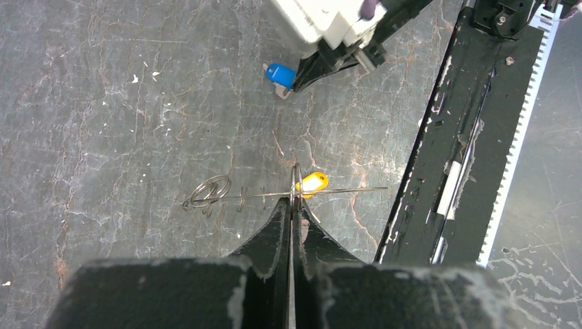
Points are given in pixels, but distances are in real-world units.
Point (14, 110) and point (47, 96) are 38 millimeters apart.
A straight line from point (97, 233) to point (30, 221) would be 75 millimeters long.
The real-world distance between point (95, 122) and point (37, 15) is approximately 153 millimeters.
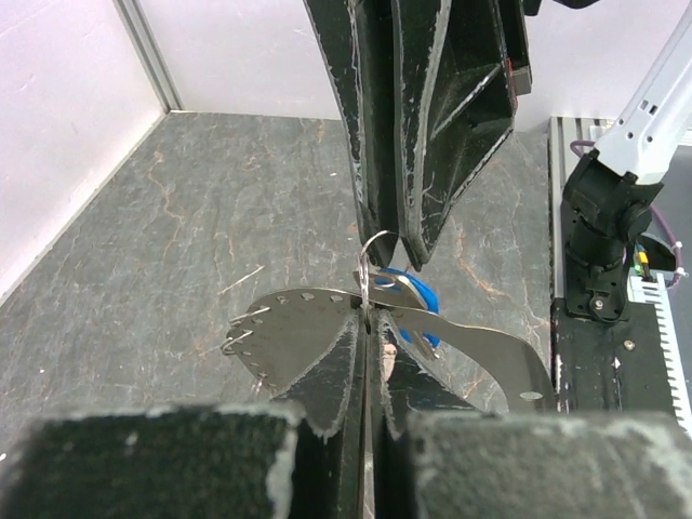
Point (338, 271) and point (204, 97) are 537 millimeters apart.
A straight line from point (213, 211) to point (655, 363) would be 610 millimeters long.
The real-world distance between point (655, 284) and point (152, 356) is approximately 606 millimeters.
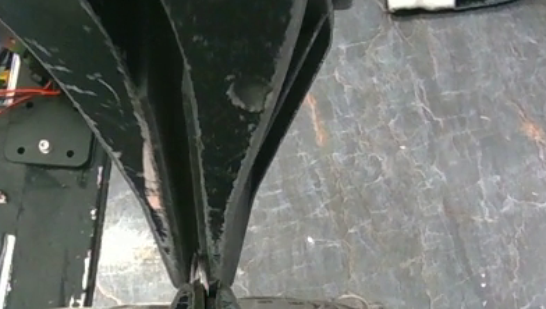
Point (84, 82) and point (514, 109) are 458 millimeters apart.
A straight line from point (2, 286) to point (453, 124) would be 374 millimeters long.
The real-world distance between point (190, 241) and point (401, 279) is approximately 329 millimeters.
